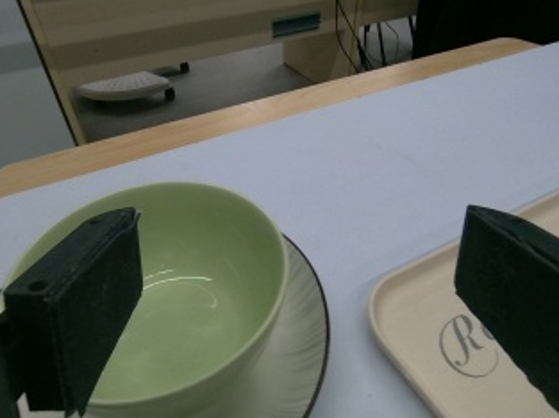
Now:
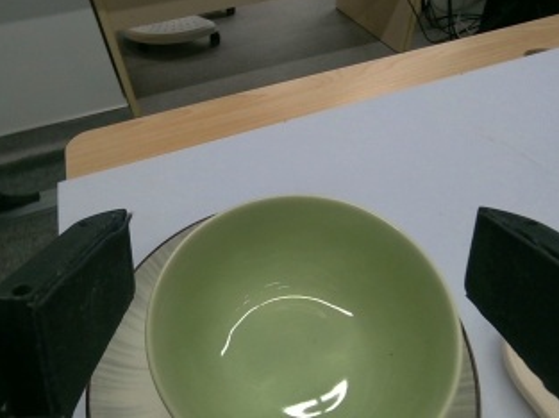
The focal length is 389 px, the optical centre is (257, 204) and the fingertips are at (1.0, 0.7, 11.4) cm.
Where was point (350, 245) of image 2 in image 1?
[218, 223]
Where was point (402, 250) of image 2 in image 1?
[258, 223]
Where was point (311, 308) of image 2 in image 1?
[191, 287]
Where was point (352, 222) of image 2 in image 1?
[220, 202]
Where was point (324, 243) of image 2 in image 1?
[196, 224]
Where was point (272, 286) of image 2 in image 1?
[158, 271]
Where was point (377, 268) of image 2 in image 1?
[240, 241]
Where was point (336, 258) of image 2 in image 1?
[208, 237]
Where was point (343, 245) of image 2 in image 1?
[212, 224]
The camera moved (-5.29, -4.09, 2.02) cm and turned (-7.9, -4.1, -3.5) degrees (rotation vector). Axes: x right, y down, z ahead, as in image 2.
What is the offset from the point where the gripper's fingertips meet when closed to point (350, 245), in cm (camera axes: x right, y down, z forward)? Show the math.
Match in image 1: (218, 223)
Lens distortion: small
Without the rotation = (218, 223) rotated by (7.9, 4.1, 3.5) degrees = (246, 168)
Shift in x = 246 - 350 = -104 px
Pixels from centre = 246 - 257 = -11 px
Depth = (focal length * move right - pixels from centre * move ahead) / shift = (389 * (-5.29) - (-11) * 2.02) / (-104) = (-2057.81 - (-22.22)) / (-104) = -2035.59 / (-104) = 19.6 cm
Right of the camera = (x - centre x) * depth / focal length = (350 - 257) * 19.6 / 389 = 4.7 cm
Down from the camera = (y - centre y) * depth / focal length = (245 - 204) * 19.6 / 389 = 2.1 cm
From the fingertips = (right, down, depth) - fingertips = (4.7, 2.1, 19.6) - (1.0, 0.7, 11.4) = (3.7, 1.4, 8.2) cm
If I closed now, would that point be between the fingertips? no
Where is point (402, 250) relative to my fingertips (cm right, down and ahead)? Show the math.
Match in image 1: (258, 223)
Lens distortion: small
Without the rotation = (258, 223) rotated by (7.9, 4.1, 3.5) degrees = (286, 170)
Shift in x = 286 - 402 = -116 px
Pixels from centre = 286 - 257 = 29 px
Depth = (focal length * move right - pixels from centre * move ahead) / shift = (389 * (-5.29) - 29 * 2.02) / (-116) = (-2057.81 - 58.58) / (-116) = -2116.39 / (-116) = 18.2 cm
Right of the camera = (x - centre x) * depth / focal length = (402 - 257) * 18.2 / 389 = 6.8 cm
Down from the camera = (y - centre y) * depth / focal length = (250 - 204) * 18.2 / 389 = 2.2 cm
From the fingertips = (right, down, depth) - fingertips = (6.8, 2.2, 18.2) - (1.0, 0.7, 11.4) = (5.8, 1.5, 6.8) cm
If I closed now, would that point be between the fingertips? no
